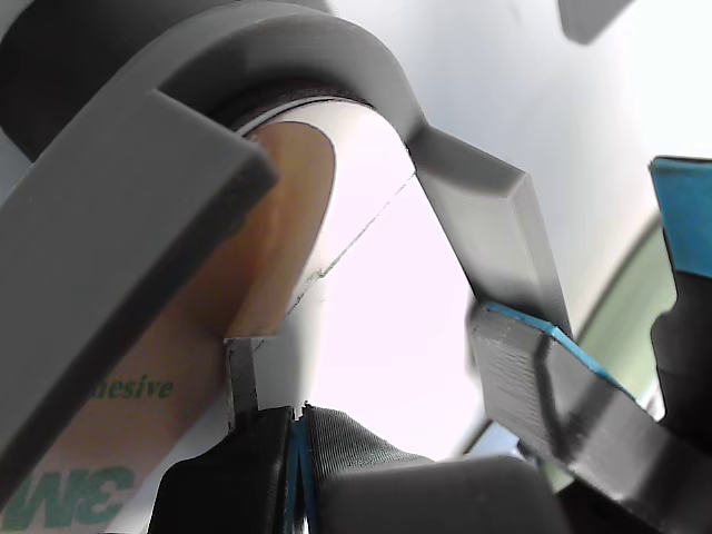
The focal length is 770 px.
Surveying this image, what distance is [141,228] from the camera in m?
0.08

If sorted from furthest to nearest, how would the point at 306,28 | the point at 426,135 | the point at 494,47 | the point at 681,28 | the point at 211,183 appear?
1. the point at 681,28
2. the point at 494,47
3. the point at 426,135
4. the point at 306,28
5. the point at 211,183

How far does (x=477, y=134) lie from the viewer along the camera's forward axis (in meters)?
0.33

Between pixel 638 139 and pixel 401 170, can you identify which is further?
pixel 638 139

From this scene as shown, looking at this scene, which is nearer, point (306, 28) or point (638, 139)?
point (306, 28)

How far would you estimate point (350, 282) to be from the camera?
0.422 feet

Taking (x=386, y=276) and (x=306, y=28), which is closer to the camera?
(x=306, y=28)

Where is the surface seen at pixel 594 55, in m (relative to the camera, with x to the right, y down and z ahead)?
(0.120, -0.122, 0.374)

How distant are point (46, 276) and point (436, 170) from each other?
70mm

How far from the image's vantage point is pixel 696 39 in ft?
1.55

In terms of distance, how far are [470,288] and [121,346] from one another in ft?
0.31

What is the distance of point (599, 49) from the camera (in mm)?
375

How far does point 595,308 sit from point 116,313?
0.52 meters

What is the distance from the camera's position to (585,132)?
0.41 m

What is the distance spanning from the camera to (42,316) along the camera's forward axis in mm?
77

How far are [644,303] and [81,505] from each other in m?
0.53

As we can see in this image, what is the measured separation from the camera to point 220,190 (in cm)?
7.6

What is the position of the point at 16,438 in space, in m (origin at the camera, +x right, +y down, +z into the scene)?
(-0.038, 0.016, 0.072)

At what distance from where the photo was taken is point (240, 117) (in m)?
0.10

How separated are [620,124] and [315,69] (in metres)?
0.37

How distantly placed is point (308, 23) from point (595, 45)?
1.015ft

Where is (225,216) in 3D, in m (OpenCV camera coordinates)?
(-0.015, -0.007, 0.078)

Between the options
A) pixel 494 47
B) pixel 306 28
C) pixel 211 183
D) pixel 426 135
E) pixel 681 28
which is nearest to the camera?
pixel 211 183
